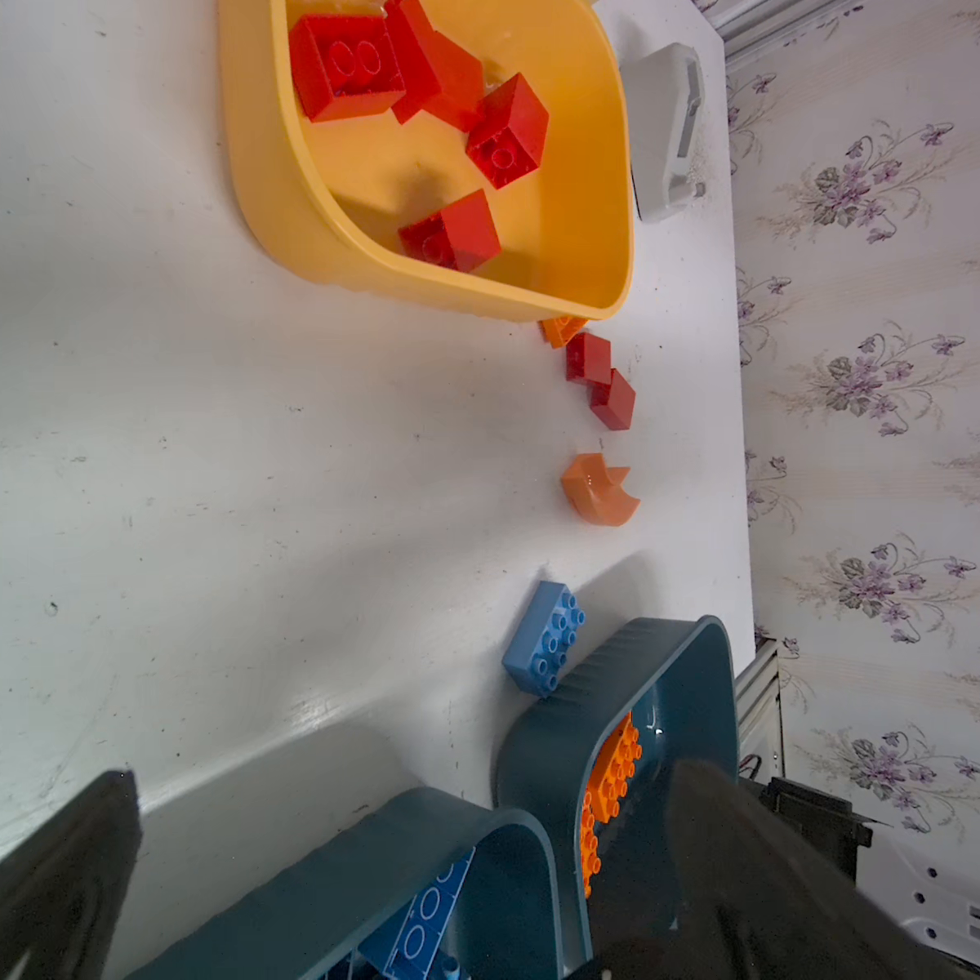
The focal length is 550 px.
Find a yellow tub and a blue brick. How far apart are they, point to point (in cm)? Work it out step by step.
Yellow tub: pixel (570, 209), depth ≈ 35.8 cm
Blue brick: pixel (548, 627), depth ≈ 35.3 cm
Difference in the image plane ≈ 25.4 cm
Depth difference = 35.8 - 35.3 = 0.5 cm
Total distance = sqrt(difference in the image plane^2 + depth difference^2) = sqrt(25.4^2 + 0.5^2) = 25.4 cm
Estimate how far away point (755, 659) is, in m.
0.713
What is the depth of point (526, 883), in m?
0.277
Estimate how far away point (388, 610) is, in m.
0.286
